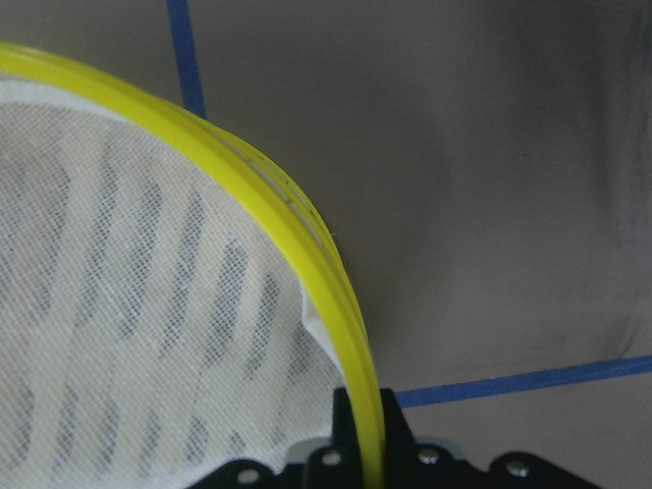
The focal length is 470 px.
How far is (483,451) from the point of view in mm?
262

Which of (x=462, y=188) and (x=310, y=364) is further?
(x=462, y=188)

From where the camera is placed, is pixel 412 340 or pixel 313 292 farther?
pixel 412 340

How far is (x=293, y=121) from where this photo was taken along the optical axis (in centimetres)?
23.1

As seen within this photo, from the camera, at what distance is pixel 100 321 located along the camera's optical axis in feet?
0.53

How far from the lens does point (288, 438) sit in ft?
0.53

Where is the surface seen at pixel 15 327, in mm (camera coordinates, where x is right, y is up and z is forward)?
(-109, -30, 161)

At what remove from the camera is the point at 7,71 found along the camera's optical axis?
0.12 m

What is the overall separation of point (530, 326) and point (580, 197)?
0.07 meters

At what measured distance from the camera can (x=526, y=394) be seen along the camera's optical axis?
257 mm

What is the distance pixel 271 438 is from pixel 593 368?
0.19 m

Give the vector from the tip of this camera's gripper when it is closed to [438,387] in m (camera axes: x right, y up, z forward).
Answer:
(0.047, -0.019, 0.096)

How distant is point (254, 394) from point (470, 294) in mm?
134

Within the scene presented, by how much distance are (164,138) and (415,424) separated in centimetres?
20.9

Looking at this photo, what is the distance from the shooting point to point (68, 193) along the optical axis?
155 millimetres

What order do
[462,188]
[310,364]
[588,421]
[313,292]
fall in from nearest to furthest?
[313,292]
[310,364]
[462,188]
[588,421]

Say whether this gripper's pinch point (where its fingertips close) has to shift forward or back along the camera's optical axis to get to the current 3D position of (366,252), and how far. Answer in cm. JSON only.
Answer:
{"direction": "forward", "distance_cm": 8.3}

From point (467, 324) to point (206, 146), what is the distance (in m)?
0.18

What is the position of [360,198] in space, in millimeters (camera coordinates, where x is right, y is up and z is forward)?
(14, 22, 238)

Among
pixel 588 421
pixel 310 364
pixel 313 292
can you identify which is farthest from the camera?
pixel 588 421

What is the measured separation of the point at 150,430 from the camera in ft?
0.54

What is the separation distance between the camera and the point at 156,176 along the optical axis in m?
0.15

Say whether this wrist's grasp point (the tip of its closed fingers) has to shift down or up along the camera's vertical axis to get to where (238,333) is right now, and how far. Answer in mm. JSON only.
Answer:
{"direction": "up", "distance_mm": 29}

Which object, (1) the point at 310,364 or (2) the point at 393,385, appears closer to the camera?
(1) the point at 310,364

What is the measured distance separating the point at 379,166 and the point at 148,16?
0.13 metres

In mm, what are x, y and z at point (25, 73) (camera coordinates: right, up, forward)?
(-79, 43, 120)

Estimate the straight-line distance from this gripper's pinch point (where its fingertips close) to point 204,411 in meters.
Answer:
0.06
